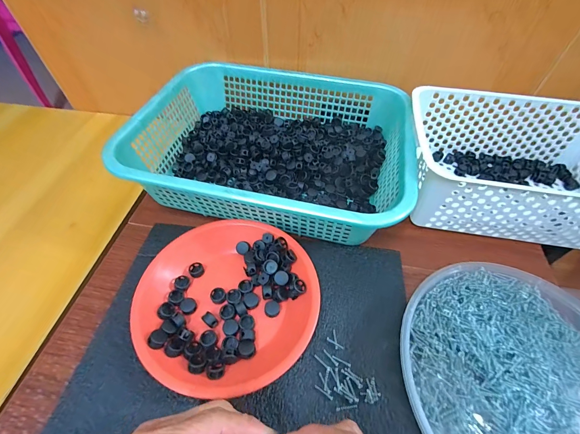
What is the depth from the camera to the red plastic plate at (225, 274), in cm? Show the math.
Opposite edges: (130, 309), (320, 309)
True size parallel to the image plane ≈ 21.4 cm
Size in pixels = 320 − 130 = 190 px
Focal length ≈ 290 px
Distance from the camera = focal length × true size ÷ size in pixels = 290 × 21.4 ÷ 190 = 32.7 cm
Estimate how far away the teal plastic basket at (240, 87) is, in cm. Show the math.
Opposite edges: (102, 150), (417, 193)
True size parallel to the image plane ≈ 49.1 cm
Size in pixels = √((417 − 102)² + (193 − 150)²) = 318 px
Distance from the camera = focal length × true size ÷ size in pixels = 290 × 49.1 ÷ 318 = 44.8 cm
